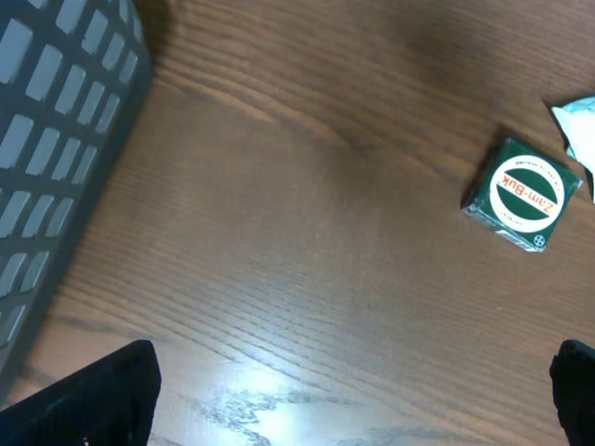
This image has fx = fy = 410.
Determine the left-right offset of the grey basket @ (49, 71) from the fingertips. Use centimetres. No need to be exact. My estimate is 15 centimetres left.
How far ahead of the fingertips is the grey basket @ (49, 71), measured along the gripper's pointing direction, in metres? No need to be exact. 0.14 metres ahead.
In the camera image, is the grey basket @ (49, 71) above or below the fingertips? The grey basket @ (49, 71) appears above the fingertips in the camera image.
